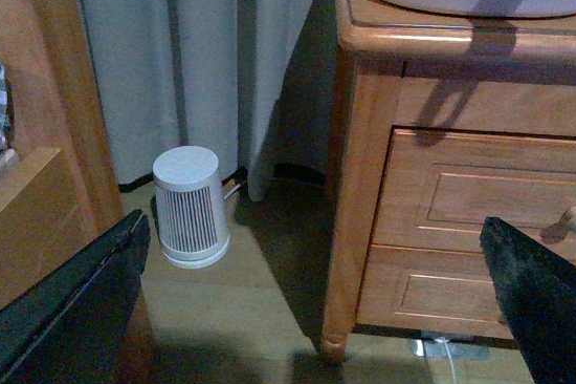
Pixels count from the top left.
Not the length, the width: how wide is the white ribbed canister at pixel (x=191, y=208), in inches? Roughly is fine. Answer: 5 in
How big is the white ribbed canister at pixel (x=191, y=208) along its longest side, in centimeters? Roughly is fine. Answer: 23 cm
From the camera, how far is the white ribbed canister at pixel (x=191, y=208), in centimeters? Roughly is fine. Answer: 72 cm
